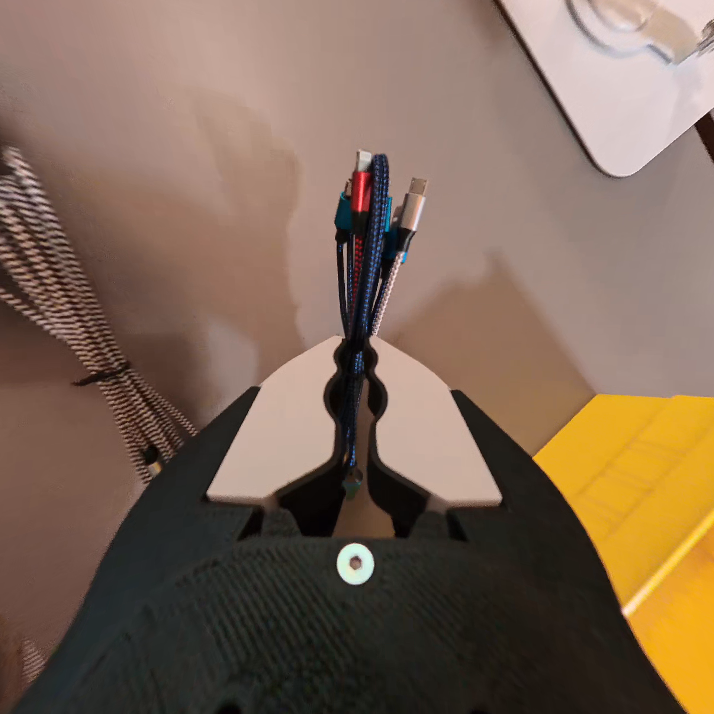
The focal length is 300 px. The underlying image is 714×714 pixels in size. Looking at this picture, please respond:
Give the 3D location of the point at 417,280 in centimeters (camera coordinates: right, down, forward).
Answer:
(4.1, -5.3, 20.6)

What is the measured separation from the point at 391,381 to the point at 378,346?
0.077 ft

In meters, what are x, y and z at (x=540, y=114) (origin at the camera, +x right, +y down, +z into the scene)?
(0.133, -0.176, 0.217)

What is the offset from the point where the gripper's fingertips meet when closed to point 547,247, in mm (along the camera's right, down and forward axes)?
(142, -74, 77)

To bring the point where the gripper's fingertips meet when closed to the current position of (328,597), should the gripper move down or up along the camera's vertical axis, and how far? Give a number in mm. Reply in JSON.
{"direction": "down", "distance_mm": 44}

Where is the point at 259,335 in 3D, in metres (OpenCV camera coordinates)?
(-0.062, -0.013, 0.189)

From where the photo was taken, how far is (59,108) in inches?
6.51

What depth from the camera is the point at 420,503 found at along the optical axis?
67 mm

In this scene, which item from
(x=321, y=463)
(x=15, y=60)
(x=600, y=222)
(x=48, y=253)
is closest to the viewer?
(x=321, y=463)

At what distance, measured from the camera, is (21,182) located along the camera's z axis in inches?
3.78

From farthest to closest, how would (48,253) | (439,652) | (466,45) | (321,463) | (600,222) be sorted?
(600,222)
(466,45)
(48,253)
(321,463)
(439,652)

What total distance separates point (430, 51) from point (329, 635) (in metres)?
0.297

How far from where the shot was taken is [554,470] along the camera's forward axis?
20.0 cm

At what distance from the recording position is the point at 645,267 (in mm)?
238

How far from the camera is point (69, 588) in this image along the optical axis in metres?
0.174

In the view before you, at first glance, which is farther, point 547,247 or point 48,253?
point 547,247

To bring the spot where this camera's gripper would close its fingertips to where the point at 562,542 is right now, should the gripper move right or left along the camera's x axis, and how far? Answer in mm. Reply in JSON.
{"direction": "right", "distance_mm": 40}

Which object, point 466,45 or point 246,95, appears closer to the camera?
point 246,95

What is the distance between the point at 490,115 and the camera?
0.691ft

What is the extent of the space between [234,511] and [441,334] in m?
0.177

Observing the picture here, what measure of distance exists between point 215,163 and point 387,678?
0.231 meters

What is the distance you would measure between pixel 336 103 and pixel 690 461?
281 millimetres

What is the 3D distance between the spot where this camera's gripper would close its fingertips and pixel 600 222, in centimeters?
22.5

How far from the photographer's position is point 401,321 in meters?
0.205

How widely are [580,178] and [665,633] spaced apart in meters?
0.361

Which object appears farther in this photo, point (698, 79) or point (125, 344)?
point (698, 79)

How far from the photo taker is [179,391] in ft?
0.596
